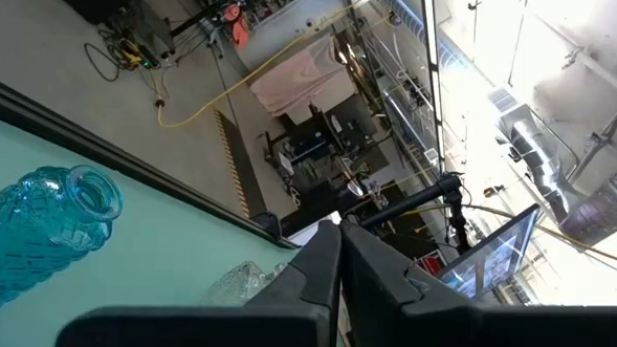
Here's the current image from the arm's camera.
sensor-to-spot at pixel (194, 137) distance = 9 feet.
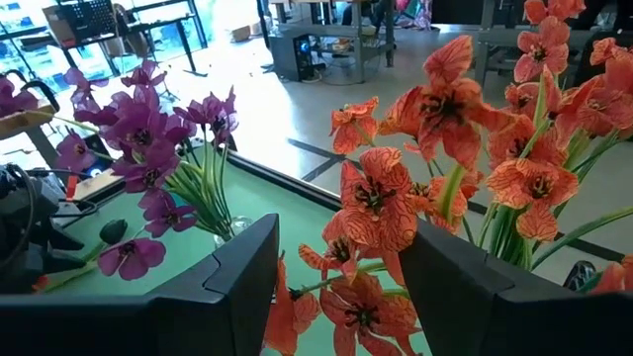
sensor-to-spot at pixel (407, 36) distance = 15 feet.
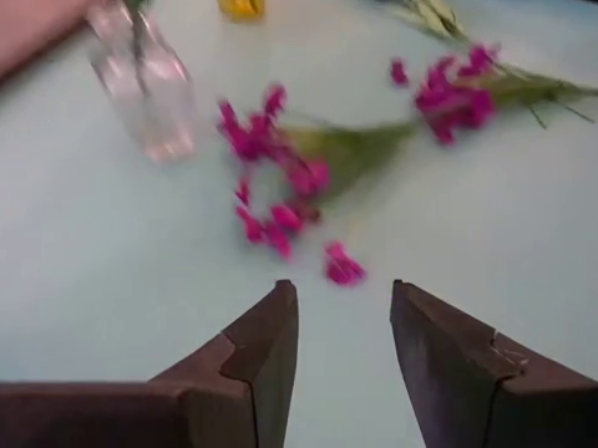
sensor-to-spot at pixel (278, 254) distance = 1 foot.
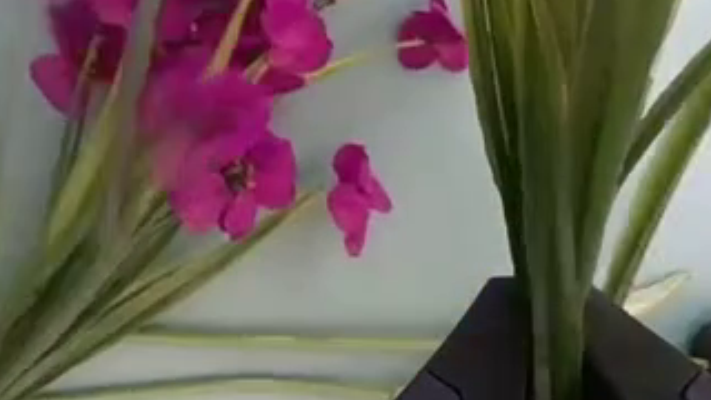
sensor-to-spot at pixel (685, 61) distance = 1 foot.
